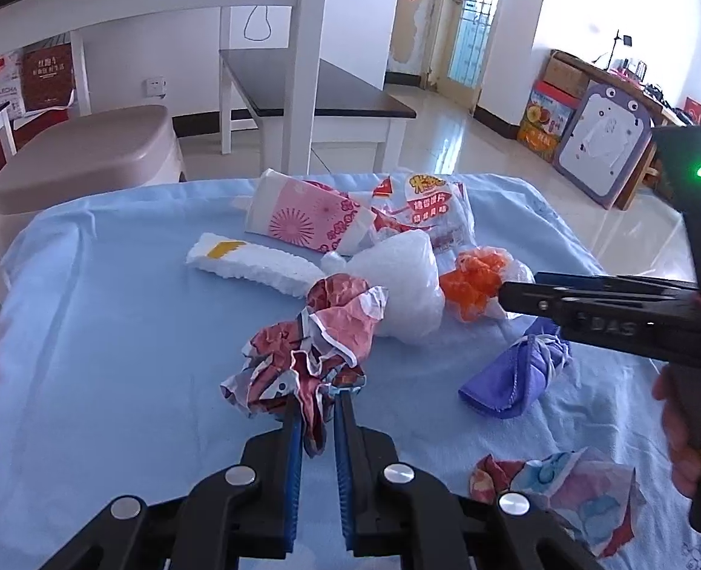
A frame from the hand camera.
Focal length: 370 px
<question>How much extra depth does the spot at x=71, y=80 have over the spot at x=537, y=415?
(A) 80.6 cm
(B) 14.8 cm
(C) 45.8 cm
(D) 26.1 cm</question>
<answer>(A) 80.6 cm</answer>
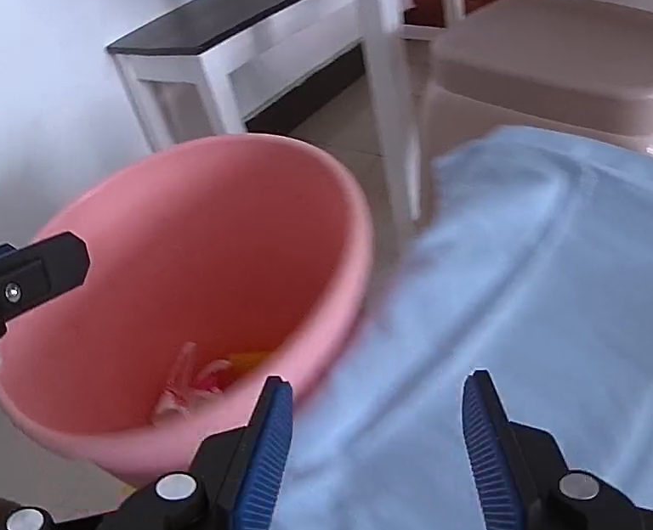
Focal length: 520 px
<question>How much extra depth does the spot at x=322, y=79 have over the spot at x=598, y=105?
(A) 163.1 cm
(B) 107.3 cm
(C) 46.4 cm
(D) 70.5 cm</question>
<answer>(B) 107.3 cm</answer>
